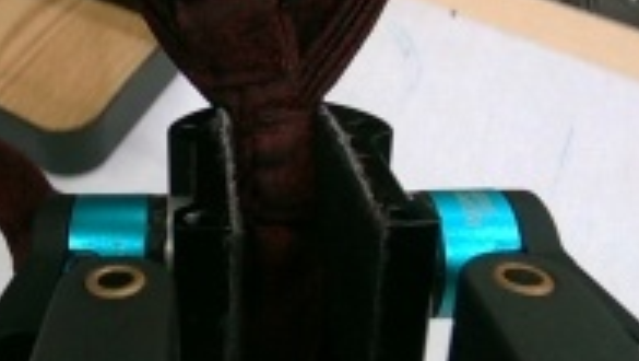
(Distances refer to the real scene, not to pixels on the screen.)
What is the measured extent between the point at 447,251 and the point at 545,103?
28.6 centimetres

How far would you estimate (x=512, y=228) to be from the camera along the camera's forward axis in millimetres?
85

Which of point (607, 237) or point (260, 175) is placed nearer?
point (260, 175)

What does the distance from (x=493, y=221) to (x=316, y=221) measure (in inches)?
0.96

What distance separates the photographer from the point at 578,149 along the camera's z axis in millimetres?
336

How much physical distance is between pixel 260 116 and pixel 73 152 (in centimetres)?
19.3

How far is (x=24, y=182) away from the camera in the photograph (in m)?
0.097

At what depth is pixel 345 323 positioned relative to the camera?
8.9 centimetres

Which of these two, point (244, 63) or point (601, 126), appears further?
point (601, 126)

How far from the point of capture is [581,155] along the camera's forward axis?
1.093 ft

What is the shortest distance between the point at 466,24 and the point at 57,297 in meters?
0.343

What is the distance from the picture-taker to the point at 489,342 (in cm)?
6.8

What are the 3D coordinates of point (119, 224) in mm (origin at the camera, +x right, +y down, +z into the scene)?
(-23, 5, 80)

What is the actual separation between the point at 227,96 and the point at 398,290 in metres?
0.035

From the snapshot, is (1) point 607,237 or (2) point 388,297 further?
(1) point 607,237

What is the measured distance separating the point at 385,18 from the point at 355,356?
308mm

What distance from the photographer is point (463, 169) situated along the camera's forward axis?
318 mm

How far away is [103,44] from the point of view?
31.8 centimetres

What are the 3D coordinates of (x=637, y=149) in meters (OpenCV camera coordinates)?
(0.138, -0.015, 0.341)

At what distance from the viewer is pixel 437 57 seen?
36.1cm

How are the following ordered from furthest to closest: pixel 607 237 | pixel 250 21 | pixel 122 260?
pixel 607 237, pixel 250 21, pixel 122 260

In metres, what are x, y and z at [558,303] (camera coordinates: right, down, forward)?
(0.021, 0.011, 0.070)

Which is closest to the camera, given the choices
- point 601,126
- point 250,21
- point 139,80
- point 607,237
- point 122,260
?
point 122,260
